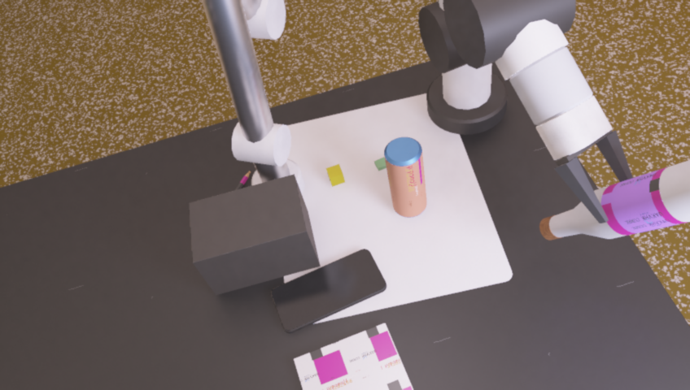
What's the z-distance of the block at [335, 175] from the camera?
~37.8 in
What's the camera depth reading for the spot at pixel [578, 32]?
~86.8 in
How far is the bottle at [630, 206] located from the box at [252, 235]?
~18.6 in
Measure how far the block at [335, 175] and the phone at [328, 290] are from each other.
~7.9 in
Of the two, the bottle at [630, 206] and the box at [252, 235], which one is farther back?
the box
